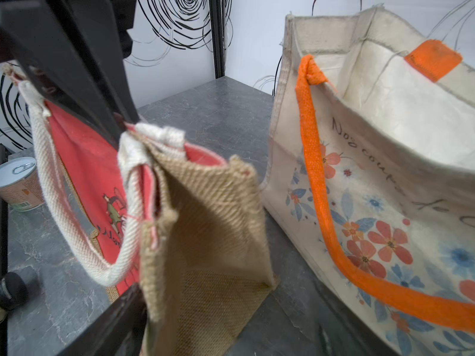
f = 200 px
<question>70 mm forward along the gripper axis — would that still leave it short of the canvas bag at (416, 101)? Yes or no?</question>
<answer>Yes.</answer>
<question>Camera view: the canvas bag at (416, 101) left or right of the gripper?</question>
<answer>Right.</answer>
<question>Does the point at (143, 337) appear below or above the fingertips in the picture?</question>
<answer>Below.</answer>
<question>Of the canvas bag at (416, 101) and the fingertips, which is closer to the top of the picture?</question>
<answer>The canvas bag at (416, 101).</answer>
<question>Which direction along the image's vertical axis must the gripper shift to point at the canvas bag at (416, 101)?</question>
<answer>Up.</answer>
